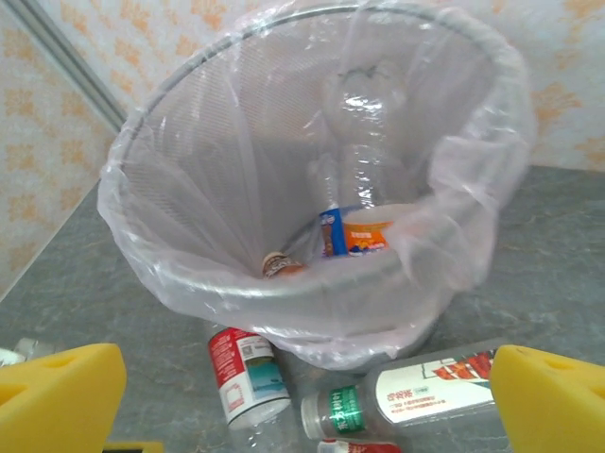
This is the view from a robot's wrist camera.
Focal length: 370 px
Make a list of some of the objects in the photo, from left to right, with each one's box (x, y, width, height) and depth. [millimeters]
1. clear plastic bag: [98, 0, 438, 370]; 337 mm
2. clear plastic bottle: [205, 323, 96, 130]; 356 mm
3. clear plastic bottle: [301, 339, 205, 101]; 323 mm

